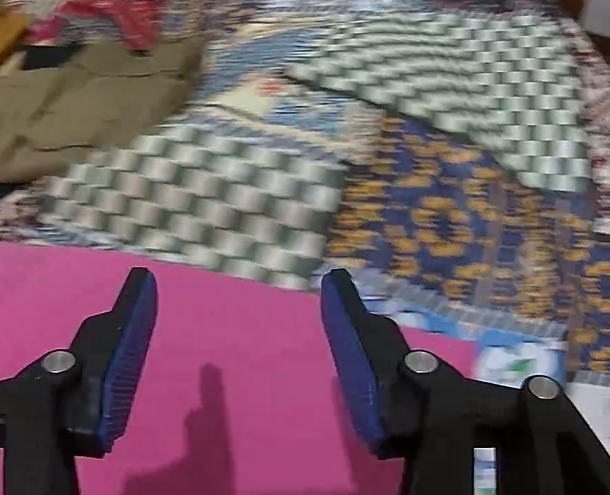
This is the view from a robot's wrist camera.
**Estimate the distance between the camera and the point at (7, 395). (Unit: meters) Digits only.**
0.067

**Estimate the distance between the camera and the point at (503, 58). (Unit: meters) Digits only.**
0.365

**Estimate the distance between the camera and the point at (256, 239). (Unit: meters) Digits only.**
0.273

**Estimate the distance between the camera and the point at (595, 188). (Unit: meters) Digits only.**
0.304

**Estimate the distance between the camera and the point at (220, 341). (Unit: meters) Digits only.**
0.208

